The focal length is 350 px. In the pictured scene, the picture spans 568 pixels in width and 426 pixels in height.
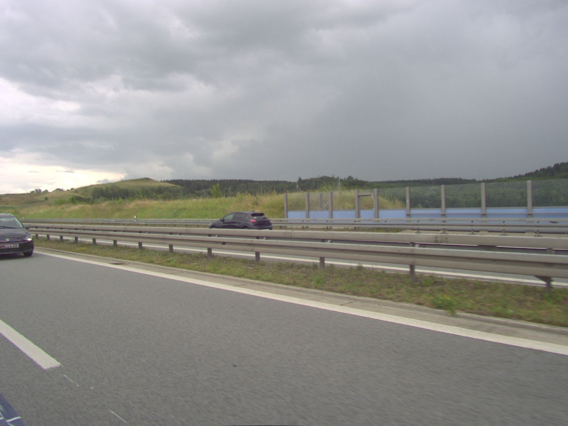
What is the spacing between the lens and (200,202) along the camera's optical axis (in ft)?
131

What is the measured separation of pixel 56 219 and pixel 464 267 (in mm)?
74552

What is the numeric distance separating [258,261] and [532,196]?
50.3 ft

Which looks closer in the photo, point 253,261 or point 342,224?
point 253,261

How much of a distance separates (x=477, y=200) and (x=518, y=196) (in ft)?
5.92

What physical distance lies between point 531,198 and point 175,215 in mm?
33076

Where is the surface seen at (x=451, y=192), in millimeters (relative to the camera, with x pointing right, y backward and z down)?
(9209, -20044, -1113)

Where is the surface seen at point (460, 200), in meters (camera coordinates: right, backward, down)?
(9.62, -19.92, -0.65)

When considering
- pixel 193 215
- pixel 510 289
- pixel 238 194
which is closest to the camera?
pixel 510 289

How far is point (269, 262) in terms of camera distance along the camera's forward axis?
9737 mm

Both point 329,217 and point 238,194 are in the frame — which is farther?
point 238,194

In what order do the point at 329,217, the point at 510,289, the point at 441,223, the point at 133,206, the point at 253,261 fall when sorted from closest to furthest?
the point at 510,289
the point at 253,261
the point at 441,223
the point at 329,217
the point at 133,206

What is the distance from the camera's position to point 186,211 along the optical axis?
131 feet

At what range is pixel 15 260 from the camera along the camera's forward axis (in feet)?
39.5

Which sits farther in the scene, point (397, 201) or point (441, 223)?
point (397, 201)

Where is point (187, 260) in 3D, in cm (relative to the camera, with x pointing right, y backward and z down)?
(-292, -1052, 139)

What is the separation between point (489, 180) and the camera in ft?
62.1

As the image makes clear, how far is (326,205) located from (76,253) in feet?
60.7

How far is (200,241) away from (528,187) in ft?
54.1

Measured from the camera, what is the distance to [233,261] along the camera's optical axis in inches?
392

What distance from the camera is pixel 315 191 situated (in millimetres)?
30778

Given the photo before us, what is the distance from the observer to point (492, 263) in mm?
5636

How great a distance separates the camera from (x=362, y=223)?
23508 mm
